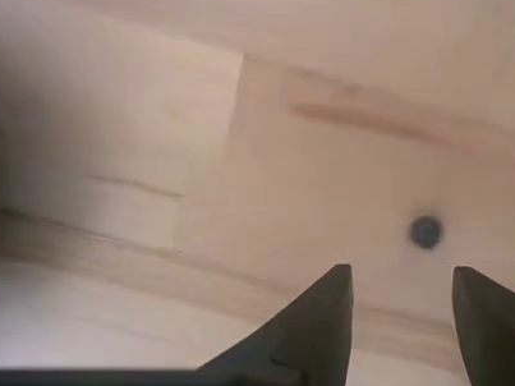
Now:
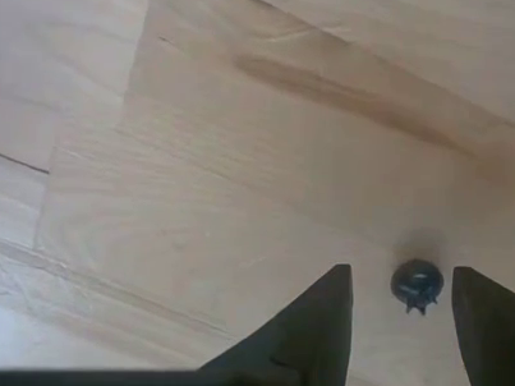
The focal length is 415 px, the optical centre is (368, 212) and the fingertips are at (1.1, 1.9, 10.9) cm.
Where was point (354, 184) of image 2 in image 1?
[377, 175]
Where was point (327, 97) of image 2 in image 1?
[356, 123]
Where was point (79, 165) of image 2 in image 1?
[200, 188]
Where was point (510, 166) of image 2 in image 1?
[480, 149]
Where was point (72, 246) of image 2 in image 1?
[196, 243]
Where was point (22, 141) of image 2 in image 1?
[164, 177]
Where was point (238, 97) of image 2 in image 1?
[298, 131]
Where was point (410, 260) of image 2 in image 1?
[418, 218]
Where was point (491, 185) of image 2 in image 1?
[468, 162]
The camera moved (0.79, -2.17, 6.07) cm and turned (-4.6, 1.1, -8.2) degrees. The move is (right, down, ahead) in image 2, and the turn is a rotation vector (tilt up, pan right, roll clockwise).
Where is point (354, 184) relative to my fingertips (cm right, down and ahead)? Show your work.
Match in image 1: (377, 175)
Lens distortion: small
Without the rotation = (377, 175) rotated by (4.6, -1.1, 8.2) degrees = (377, 142)
Parallax in y = 142 - 184 = -42 px
Pixels from centre = 142 - 212 = -70 px
Depth = (focal length * move down - pixels from centre * move ahead) / parallax = (415 * (-2.17) - (-70) * 6.07) / (-42) = (-900.55 - (-424.9)) / (-42) = -475.65 / (-42) = 11.3 cm
Right of the camera = (x - centre x) * depth / focal length = (354 - 368) * 11.3 / 415 = -0.4 cm
Down from the camera = (y - centre y) * depth / focal length = (184 - 212) * 11.3 / 415 = -0.8 cm
Offset = (right, down, depth) - fingertips = (-0.4, -0.8, 11.3) - (1.1, 1.9, 10.9) = (-1.5, -2.7, 0.4) cm
Between the fingers? no
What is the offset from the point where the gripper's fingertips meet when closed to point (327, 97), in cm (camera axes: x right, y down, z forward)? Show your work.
Match in image 1: (356, 123)
Lens distortion: small
Without the rotation = (356, 123) rotated by (4.6, -1.1, 8.2) degrees = (363, 86)
Parallax in x = 363 - 327 = 36 px
Pixels from centre = 363 - 368 = -5 px
Depth = (focal length * move right - pixels from centre * move ahead) / parallax = (415 * 0.79 - (-5) * 6.07) / 36 = (327.85 - (-30.35)) / 36 = 358.2 / 36 = 9.9 cm
Right of the camera = (x - centre x) * depth / focal length = (327 - 368) * 9.9 / 415 = -1.0 cm
Down from the camera = (y - centre y) * depth / focal length = (97 - 212) * 9.9 / 415 = -2.7 cm
Offset = (right, down, depth) - fingertips = (-1.0, -2.7, 9.9) - (1.1, 1.9, 10.9) = (-2.1, -4.6, -1.0) cm
Between the fingers? no
